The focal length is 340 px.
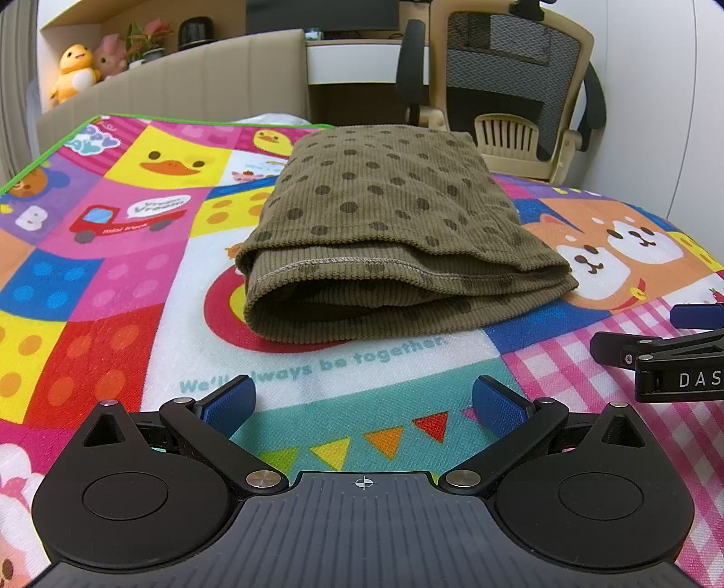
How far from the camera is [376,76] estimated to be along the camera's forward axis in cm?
101.1

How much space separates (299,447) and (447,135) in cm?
29.3

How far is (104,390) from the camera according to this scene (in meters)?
0.140

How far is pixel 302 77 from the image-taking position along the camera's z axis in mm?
975

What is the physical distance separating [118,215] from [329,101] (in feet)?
3.992

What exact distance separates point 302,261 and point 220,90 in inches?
45.35

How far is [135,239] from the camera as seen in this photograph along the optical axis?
0.922ft

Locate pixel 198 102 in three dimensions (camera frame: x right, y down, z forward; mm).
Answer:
(-584, -694, 961)

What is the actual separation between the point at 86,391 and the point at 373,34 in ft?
5.332

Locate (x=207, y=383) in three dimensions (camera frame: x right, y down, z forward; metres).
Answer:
(-0.076, 0.042, 0.151)

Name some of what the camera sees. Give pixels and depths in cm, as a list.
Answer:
- white desk (362, 64): 98.2 cm
- padded beige headboard (181, 86): 91.9 cm
- cartoon play mat (113, 281): 22.6 cm

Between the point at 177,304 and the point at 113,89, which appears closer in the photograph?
the point at 177,304

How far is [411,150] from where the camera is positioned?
0.865 feet

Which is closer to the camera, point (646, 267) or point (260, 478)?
point (260, 478)

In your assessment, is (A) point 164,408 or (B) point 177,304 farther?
(B) point 177,304

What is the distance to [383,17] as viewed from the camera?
110.2 centimetres

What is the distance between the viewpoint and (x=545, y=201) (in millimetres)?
352

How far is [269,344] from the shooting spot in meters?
0.176
